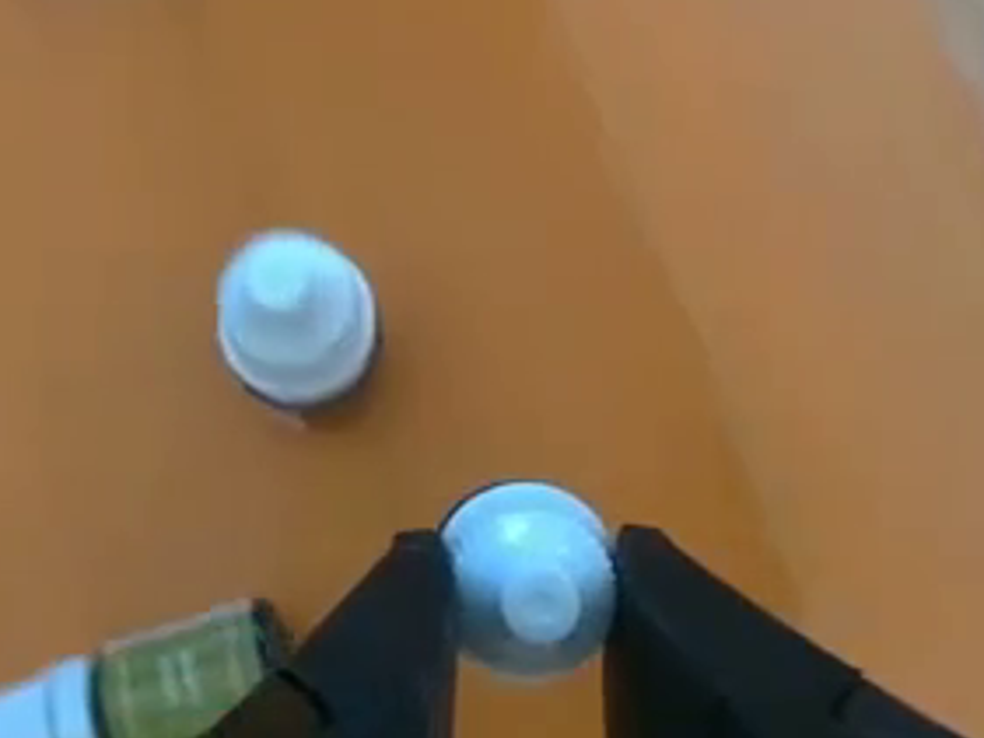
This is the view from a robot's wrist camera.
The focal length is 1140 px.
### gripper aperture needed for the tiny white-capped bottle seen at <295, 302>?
1.7 cm.

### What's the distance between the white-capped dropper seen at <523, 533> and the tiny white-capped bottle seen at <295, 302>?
3.7 cm.

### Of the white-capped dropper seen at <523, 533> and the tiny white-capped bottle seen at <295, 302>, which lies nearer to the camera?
The white-capped dropper.

